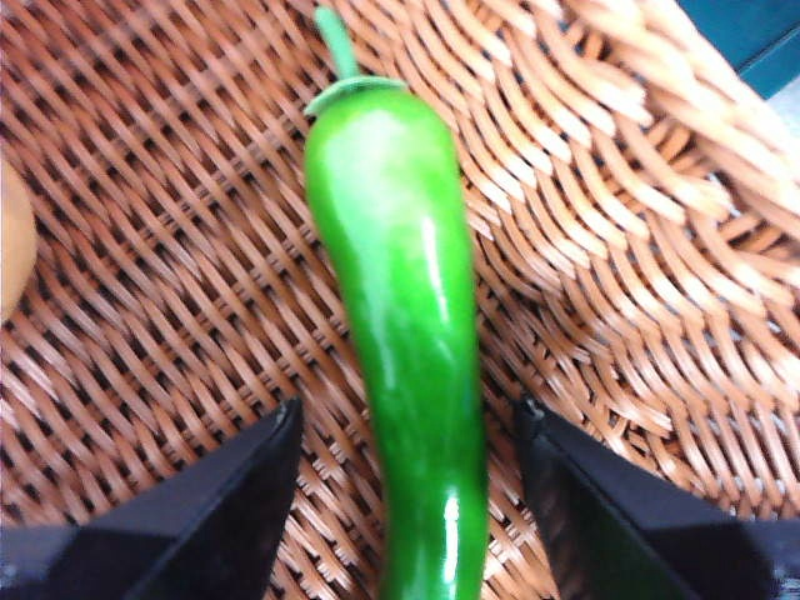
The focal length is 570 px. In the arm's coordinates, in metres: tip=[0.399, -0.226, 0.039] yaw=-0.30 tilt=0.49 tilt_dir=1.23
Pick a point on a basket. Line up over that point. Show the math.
Basket: pixel (188, 249)
Spot straight below the gripper: (413, 437)
Error right in the image ≈ -0.055 m
Error up in the image ≈ 0.045 m
Image right, in the arm's axes = (cos(yaw), sin(yaw)) = (cos(-0.30), sin(-0.30)) = (0.955, -0.296)
Image up, in the arm's axes = (-sin(yaw), cos(yaw)) = (0.296, 0.955)
Move = error right × image right + error up × image up = -0.055 × (0.955, -0.296) + 0.045 × (0.296, 0.955) = (-0.039, 0.059) m
Target = tip + move = (0.399, -0.226) + (-0.039, 0.059) = (0.360, -0.167) m
Distance to move = √((-0.039)² + 0.059²) = 0.071 m
Lined up before moving (within 0.02 m)? 0.071 ≥ 0.02, so no
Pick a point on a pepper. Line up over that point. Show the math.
Pepper: pixel (400, 336)
Spot straight below the gripper: (413, 437)
Error right in the image ≈ -0.002 m
Error up in the image ≈ 0.021 m
Image right, in the arm's axes = (cos(yaw), sin(yaw)) = (cos(-0.30), sin(-0.30)) = (0.955, -0.296)
Image up, in the arm's axes = (-sin(yaw), cos(yaw)) = (0.296, 0.955)
Move = error right × image right + error up × image up = -0.002 × (0.955, -0.296) + 0.021 × (0.296, 0.955) = (0.004, 0.021) m
Target = tip + move = (0.399, -0.226) + (0.004, 0.021) = (0.403, -0.205) m
Distance to move = √(0.004² + 0.021²) = 0.021 m
Lined up before moving (within 0.02 m)? 0.021 ≥ 0.02, so no
